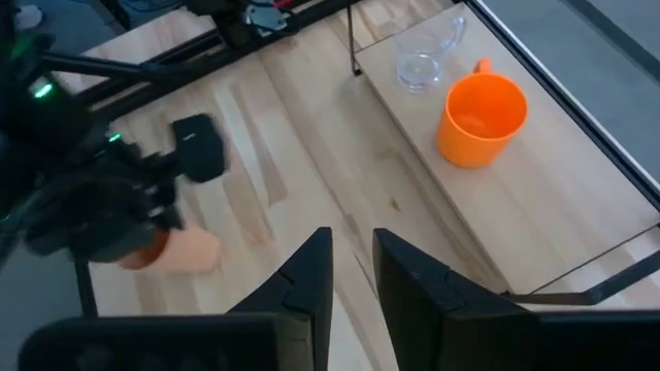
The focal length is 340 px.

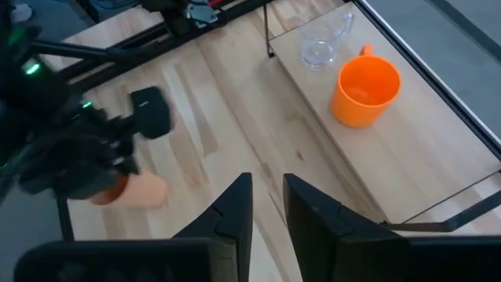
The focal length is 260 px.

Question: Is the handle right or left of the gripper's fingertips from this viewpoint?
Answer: right

